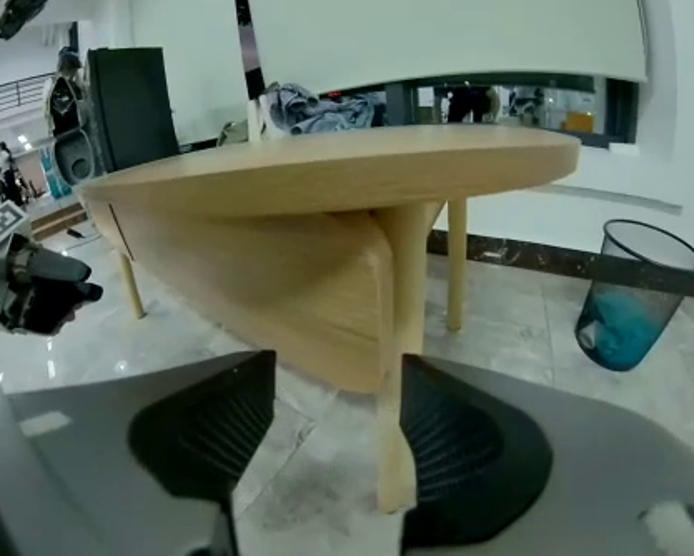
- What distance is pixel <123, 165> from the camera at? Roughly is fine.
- about 850 millimeters
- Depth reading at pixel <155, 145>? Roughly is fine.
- about 936 millimeters
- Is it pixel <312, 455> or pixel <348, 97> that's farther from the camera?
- pixel <348, 97>
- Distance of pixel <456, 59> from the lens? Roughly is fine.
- about 618 millimeters
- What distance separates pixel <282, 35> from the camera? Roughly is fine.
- about 864 millimeters
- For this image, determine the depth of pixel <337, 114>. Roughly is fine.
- about 855 millimeters
